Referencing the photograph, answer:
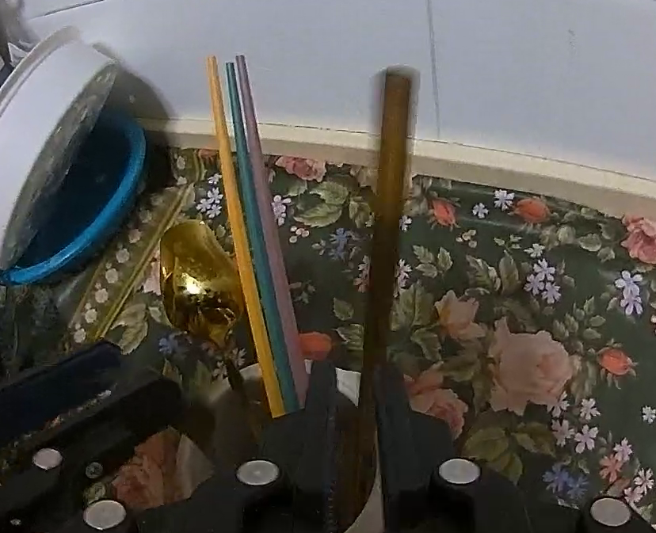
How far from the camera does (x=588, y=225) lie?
301mm

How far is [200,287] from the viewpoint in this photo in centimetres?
18.9

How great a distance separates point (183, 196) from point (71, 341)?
0.15m

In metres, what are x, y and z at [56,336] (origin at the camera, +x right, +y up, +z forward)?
(-0.219, -0.057, 0.349)

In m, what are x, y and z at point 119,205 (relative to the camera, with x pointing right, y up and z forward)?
(-0.158, 0.045, 0.344)

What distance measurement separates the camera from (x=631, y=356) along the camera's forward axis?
25.8 centimetres

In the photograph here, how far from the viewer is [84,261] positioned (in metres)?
0.36

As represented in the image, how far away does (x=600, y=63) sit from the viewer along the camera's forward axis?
0.23 metres

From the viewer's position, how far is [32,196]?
29.3 centimetres

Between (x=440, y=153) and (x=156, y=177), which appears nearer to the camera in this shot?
(x=440, y=153)

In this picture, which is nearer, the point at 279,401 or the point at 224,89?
the point at 224,89

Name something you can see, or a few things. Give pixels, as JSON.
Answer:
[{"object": "brown wooden stick", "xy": [389, 210]}, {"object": "cup", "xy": [357, 522]}]

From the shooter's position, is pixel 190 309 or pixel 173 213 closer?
pixel 190 309

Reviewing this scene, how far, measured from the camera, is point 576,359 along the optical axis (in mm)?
264

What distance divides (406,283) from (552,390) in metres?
0.12

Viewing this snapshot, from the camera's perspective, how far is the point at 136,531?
66 mm

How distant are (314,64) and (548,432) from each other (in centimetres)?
27.6

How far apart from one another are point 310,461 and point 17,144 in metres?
0.28
